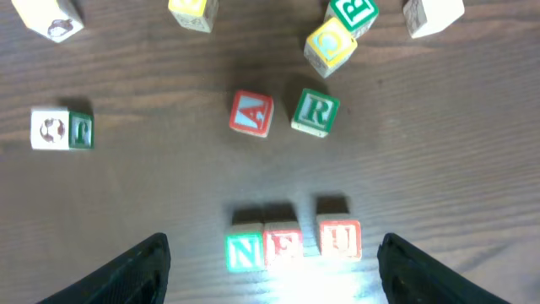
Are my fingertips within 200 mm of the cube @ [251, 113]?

yes

